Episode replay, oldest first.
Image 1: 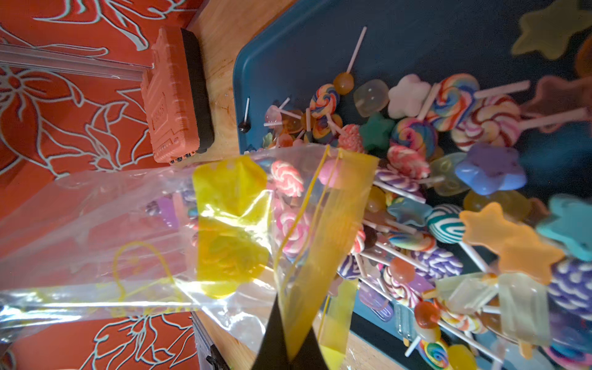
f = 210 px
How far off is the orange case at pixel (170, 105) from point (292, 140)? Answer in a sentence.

My estimate is 27.7 centimetres.

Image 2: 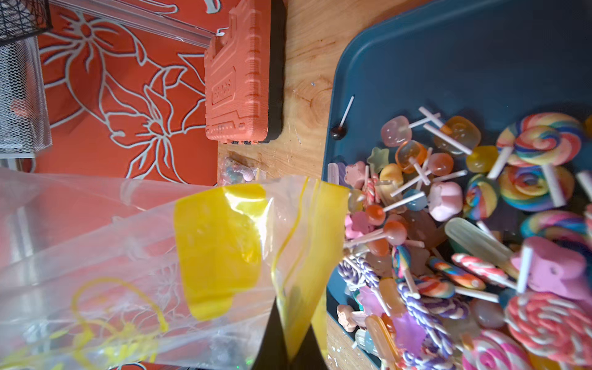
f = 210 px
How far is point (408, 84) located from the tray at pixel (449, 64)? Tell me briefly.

~2.7 centimetres

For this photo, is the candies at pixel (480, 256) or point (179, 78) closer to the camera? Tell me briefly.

The candies at pixel (480, 256).

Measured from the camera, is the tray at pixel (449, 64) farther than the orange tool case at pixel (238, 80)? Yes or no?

No

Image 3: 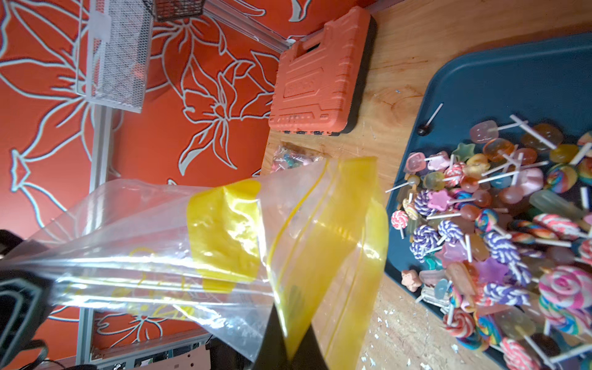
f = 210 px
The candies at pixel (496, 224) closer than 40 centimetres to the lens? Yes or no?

Yes

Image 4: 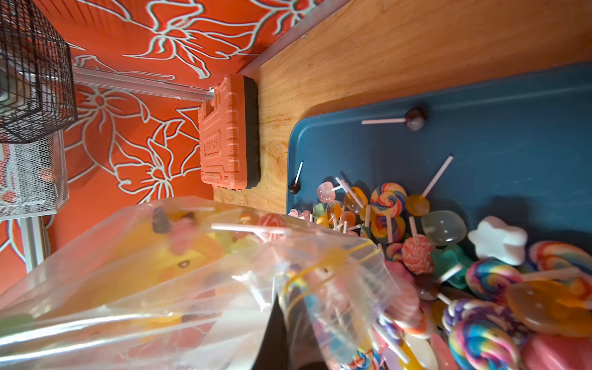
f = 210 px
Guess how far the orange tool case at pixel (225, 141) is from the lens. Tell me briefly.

Roughly 37.9 centimetres from the viewpoint.

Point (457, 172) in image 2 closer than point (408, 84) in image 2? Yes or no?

Yes

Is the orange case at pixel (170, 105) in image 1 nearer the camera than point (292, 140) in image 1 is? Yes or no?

No

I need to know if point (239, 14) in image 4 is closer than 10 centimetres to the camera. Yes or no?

No

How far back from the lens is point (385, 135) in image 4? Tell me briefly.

About 17.4 centimetres from the camera.

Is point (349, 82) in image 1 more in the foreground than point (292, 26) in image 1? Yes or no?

Yes

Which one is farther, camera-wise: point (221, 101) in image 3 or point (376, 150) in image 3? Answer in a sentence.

That would be point (221, 101) in image 3.

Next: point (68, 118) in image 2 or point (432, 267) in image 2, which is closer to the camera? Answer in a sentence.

That's point (432, 267) in image 2.

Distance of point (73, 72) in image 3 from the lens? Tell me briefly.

47.8 centimetres from the camera.

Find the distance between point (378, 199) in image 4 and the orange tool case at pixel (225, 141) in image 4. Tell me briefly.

About 29.5 centimetres apart.

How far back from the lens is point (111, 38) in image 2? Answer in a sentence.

The camera is 49.1 centimetres from point (111, 38) in image 2.

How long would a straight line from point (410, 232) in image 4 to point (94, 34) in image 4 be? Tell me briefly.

Roughly 56.0 centimetres in a straight line.

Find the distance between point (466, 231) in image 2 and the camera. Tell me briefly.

Approximately 11.6 centimetres.

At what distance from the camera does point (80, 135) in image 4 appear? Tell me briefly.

Roughly 54.8 centimetres from the viewpoint.

